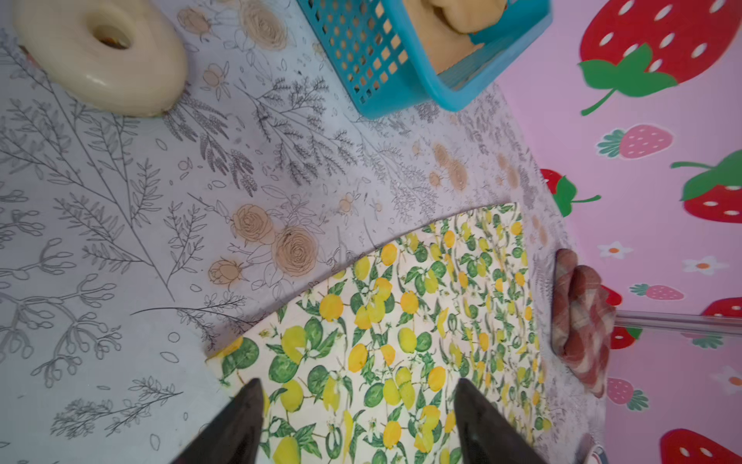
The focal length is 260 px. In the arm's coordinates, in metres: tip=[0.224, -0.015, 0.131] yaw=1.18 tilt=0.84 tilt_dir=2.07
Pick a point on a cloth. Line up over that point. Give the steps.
Cloth: pixel (359, 358)
Going straight down, the gripper lands at: (262, 340)
Error right in the picture ≈ 0.089 m
Error up in the picture ≈ -0.025 m
Picture right, in the arm's axes = (cos(yaw), sin(yaw)) = (cos(1.18), sin(1.18)) = (0.381, 0.925)
Picture up, in the arm's axes = (-sin(yaw), cos(yaw)) = (-0.925, 0.381)
Move = error right × picture right + error up × picture up = 0.089 × (0.381, 0.925) + (-0.025) × (-0.925, 0.381) = (0.057, 0.073) m
Target = tip + move = (0.224, -0.015) + (0.057, 0.073) = (0.281, 0.058) m
Distance to move = √(0.057² + 0.073²) = 0.093 m
Lined up before the move (within 0.02 m)? 0.093 ≥ 0.02, so no
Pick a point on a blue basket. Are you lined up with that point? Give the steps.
Blue basket: pixel (364, 31)
Going straight down, the gripper lands at: (262, 340)
Error right in the picture ≈ 0.050 m
Error up in the picture ≈ 0.221 m
Picture right, in the arm's axes = (cos(yaw), sin(yaw)) = (cos(1.18), sin(1.18)) = (0.381, 0.925)
Picture up, in the arm's axes = (-sin(yaw), cos(yaw)) = (-0.925, 0.381)
Move = error right × picture right + error up × picture up = 0.050 × (0.381, 0.925) + 0.221 × (-0.925, 0.381) = (-0.185, 0.130) m
Target = tip + move = (0.224, -0.015) + (-0.185, 0.130) = (0.039, 0.115) m
Distance to move = √((-0.185)² + 0.130²) = 0.226 m
Lined up (within 0.02 m)? 0.226 ≥ 0.02, so no
